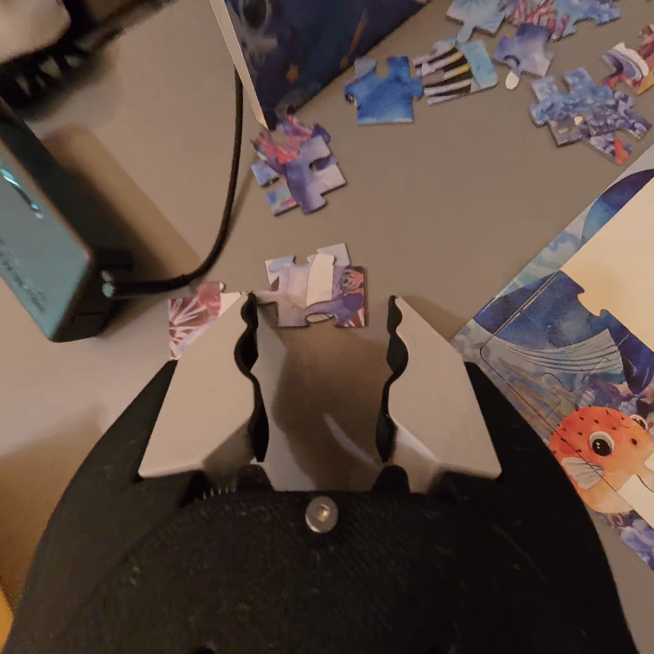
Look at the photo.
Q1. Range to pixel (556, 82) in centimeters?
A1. 17.0 cm

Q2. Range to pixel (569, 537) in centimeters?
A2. 5.1 cm

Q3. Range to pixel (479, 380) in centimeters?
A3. 8.5 cm

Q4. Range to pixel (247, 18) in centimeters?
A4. 12.2 cm

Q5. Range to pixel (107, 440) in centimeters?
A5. 6.6 cm

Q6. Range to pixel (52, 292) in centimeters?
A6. 12.6 cm

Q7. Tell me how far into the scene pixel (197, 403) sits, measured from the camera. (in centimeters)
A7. 7.6 cm

